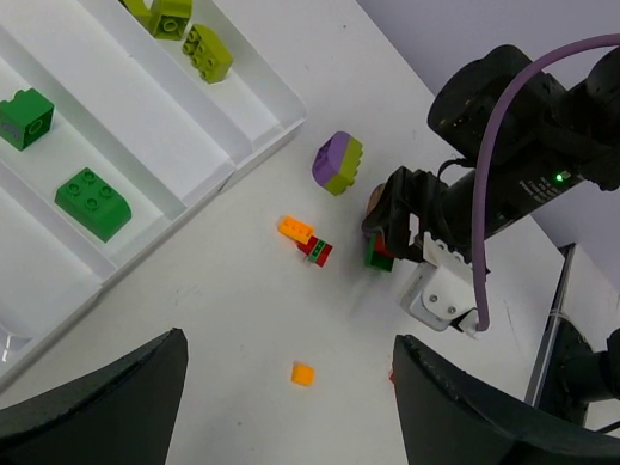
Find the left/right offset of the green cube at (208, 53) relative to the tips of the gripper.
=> Roughly 3.8 inches to the left for the green cube at (208, 53).
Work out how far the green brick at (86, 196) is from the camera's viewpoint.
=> Close to 13.7 inches.
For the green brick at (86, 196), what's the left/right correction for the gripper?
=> 6.3 inches to the left to line up with the green brick at (86, 196).
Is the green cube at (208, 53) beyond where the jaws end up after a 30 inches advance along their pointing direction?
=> no
